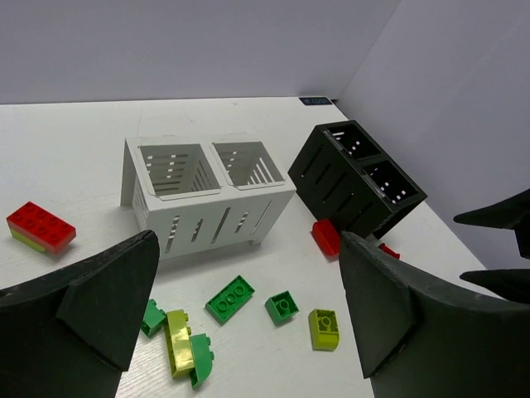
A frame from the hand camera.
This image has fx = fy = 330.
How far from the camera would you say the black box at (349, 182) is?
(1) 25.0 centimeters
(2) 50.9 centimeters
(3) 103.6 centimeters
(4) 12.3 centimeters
2
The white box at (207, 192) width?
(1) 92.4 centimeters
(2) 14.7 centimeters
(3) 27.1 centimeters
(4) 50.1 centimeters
2
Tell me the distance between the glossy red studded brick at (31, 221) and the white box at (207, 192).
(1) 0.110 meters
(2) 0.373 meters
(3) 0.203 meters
3
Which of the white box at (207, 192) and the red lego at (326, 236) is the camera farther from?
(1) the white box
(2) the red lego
2
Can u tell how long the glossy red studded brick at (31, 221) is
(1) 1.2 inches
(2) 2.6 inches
2
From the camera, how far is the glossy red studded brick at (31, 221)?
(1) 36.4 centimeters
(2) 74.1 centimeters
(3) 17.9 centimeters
1
